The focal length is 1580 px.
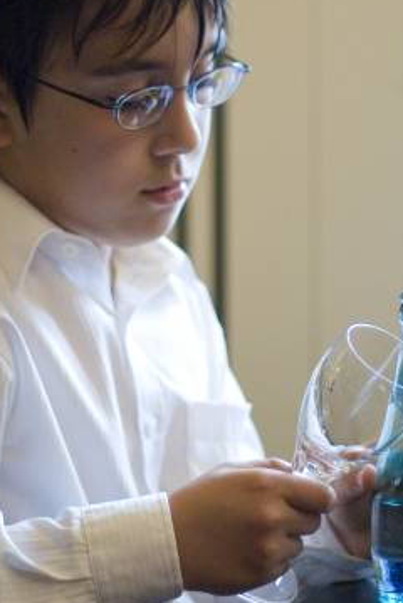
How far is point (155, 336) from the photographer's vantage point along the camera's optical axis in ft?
5.13

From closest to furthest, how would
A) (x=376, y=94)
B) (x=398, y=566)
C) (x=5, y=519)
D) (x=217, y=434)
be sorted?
(x=398, y=566), (x=5, y=519), (x=217, y=434), (x=376, y=94)

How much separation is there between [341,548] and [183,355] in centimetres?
43

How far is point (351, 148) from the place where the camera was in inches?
78.5

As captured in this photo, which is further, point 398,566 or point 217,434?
point 217,434

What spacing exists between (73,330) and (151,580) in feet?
1.03

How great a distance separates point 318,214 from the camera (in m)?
2.02

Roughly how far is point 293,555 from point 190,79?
0.43 meters

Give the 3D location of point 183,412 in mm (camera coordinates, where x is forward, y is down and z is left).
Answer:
(1517, 106, 17)

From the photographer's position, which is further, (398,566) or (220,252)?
(220,252)

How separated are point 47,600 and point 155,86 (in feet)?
1.42

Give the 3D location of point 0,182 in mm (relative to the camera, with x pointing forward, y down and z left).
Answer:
(1367, -103, 174)

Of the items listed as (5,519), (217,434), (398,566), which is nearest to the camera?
(398,566)

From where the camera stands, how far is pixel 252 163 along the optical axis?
80.1 inches

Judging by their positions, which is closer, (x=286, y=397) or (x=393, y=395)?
(x=393, y=395)

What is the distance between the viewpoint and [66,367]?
1.34 meters

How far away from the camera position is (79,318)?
1377mm

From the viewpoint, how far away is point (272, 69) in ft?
6.61

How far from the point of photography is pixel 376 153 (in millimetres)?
1982

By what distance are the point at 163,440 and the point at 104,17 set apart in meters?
0.42

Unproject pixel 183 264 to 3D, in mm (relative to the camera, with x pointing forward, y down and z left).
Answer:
(1655, -39, 18)

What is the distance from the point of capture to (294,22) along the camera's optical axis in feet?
6.58

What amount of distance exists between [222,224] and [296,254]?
0.39 ft
